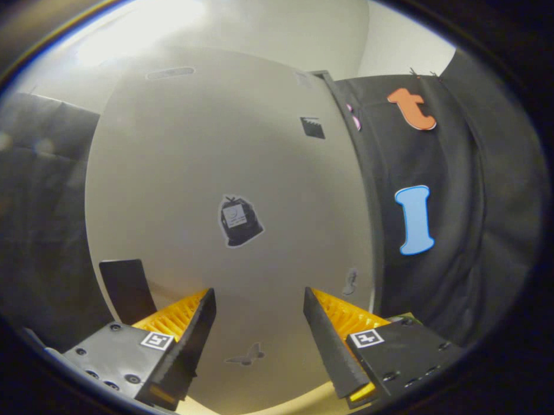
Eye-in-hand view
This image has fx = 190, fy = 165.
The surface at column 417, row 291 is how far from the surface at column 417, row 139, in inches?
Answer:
Approximately 28.3 in.
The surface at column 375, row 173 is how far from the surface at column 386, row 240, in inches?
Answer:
Approximately 12.0 in.
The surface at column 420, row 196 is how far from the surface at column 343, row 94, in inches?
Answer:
Approximately 24.8 in.
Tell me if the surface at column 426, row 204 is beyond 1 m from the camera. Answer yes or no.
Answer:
No.
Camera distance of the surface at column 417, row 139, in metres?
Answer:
0.598 m, roughly.
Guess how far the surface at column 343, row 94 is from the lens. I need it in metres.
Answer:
Looks like 0.734 m.
